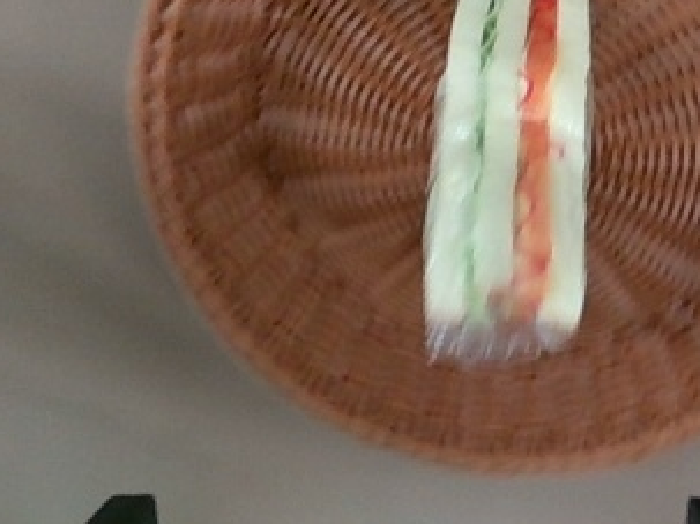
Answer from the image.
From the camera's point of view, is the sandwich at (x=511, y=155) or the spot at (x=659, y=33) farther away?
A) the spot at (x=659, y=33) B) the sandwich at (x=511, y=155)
A

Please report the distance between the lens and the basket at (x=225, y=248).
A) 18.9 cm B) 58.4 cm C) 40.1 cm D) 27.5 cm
C

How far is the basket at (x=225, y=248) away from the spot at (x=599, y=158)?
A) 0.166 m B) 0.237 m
A

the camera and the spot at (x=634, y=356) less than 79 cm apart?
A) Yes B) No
A

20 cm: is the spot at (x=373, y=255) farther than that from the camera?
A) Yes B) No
A

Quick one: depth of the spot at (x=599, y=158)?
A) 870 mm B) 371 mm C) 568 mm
B

